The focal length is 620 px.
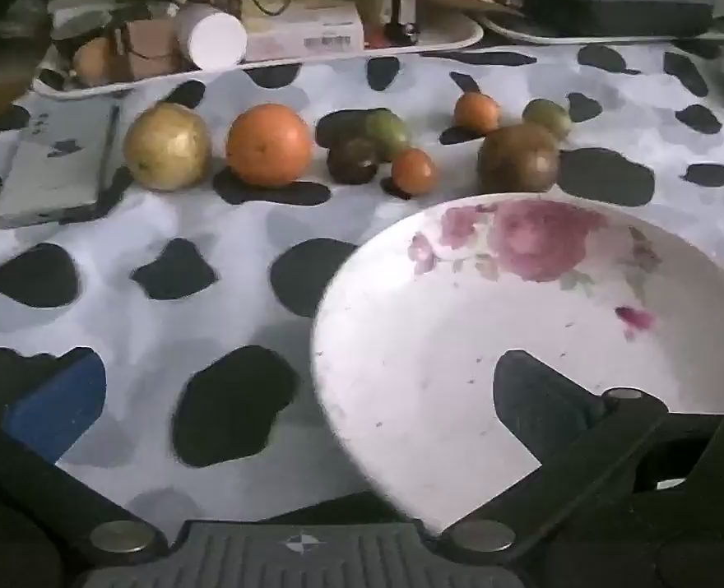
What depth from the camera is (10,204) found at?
0.349 meters

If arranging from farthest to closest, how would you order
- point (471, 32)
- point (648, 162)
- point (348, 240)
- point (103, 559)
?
point (471, 32) → point (648, 162) → point (348, 240) → point (103, 559)

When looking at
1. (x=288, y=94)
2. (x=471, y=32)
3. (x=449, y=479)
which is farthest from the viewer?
(x=471, y=32)

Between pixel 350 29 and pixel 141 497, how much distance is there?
0.443 metres

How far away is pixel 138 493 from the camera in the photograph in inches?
8.28

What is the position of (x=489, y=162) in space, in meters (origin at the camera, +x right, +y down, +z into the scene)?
(0.076, -0.076, 0.349)

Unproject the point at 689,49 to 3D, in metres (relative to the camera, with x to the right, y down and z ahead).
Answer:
(0.354, -0.243, 0.543)

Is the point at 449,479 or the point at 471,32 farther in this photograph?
the point at 471,32

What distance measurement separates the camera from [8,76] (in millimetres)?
722

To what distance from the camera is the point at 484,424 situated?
0.780 ft

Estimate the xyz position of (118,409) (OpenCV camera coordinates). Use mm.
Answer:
(-100, 51, 240)

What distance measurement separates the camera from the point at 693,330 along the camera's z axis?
10.25 inches

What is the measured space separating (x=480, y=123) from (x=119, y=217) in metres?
0.251

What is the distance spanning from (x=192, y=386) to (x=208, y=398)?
0.010 meters

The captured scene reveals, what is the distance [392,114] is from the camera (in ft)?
1.289

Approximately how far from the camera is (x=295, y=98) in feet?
1.426

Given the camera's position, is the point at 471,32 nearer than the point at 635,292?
No

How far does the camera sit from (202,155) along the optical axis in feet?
1.173

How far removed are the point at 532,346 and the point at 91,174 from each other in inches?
11.62

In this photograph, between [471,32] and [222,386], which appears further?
[471,32]

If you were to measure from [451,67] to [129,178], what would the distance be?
270 millimetres

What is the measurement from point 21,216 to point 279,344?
0.205m

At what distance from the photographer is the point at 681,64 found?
20.07 inches
